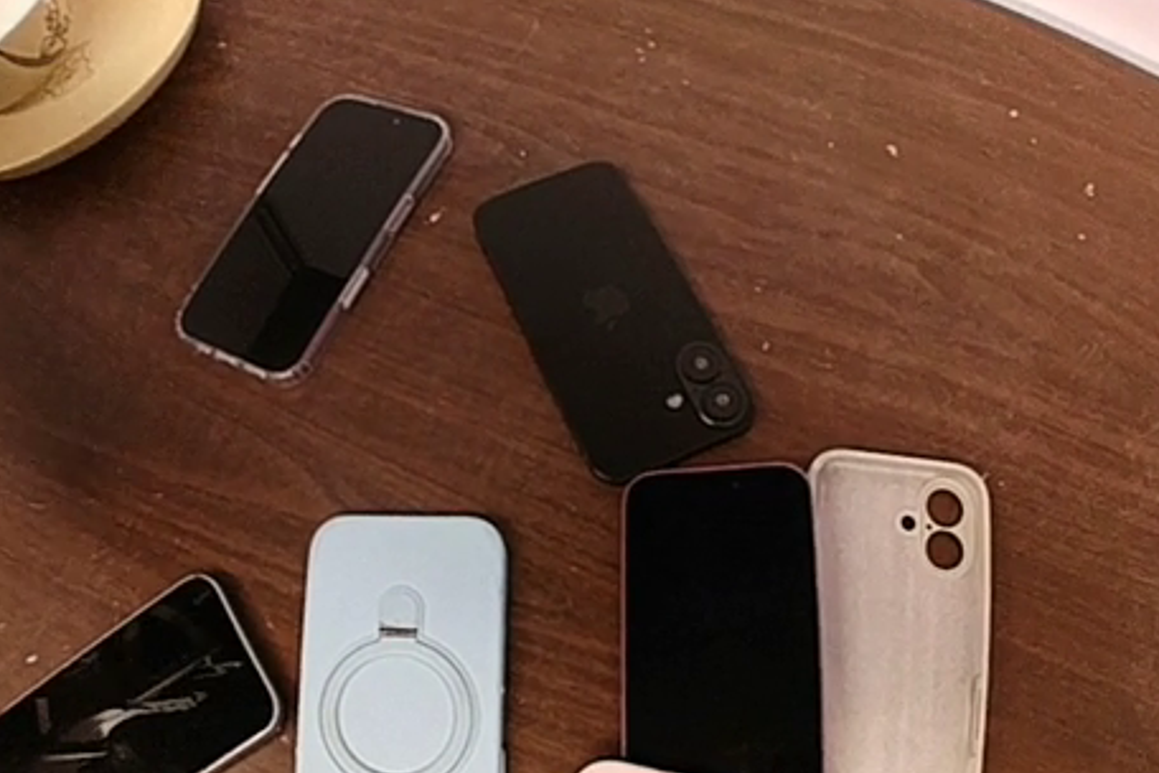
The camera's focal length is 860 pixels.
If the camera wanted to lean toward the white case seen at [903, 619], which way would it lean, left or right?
right
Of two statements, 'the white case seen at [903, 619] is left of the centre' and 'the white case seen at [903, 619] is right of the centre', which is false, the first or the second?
the first
